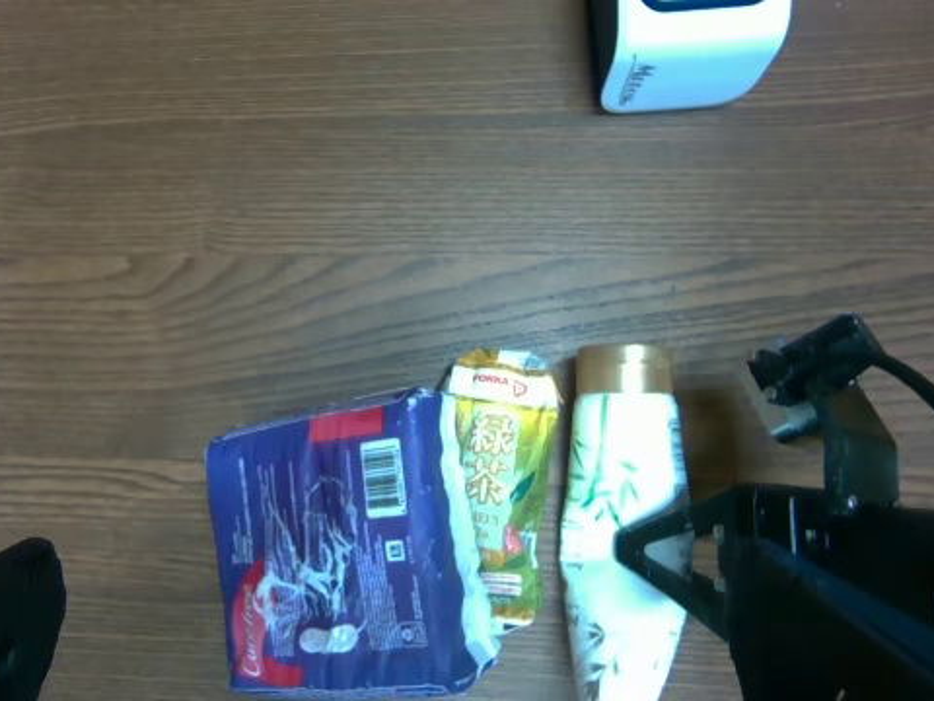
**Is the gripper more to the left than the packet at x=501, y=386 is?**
yes

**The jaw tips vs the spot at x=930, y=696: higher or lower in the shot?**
higher

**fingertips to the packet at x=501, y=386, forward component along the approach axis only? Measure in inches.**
8.5in

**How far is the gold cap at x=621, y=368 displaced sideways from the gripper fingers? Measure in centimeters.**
right by 12.0cm

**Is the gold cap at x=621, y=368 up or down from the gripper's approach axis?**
down

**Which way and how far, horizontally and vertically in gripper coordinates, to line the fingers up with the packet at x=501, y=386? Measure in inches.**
right by 2.4in, down by 3.4in

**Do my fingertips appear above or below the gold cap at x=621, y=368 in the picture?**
below

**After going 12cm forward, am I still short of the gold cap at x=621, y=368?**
yes

